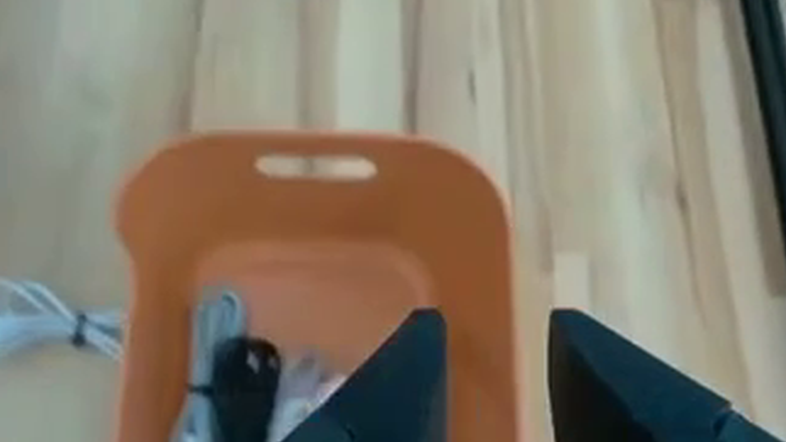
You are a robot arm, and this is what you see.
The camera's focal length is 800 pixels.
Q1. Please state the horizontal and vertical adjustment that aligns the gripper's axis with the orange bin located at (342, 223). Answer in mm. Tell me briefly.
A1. Move the gripper 61 mm left and 118 mm down.

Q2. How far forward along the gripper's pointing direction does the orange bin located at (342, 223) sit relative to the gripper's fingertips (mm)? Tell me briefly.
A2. Around 333 mm to go.

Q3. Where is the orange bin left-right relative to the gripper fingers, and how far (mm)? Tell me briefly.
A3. 61 mm left, approximately.

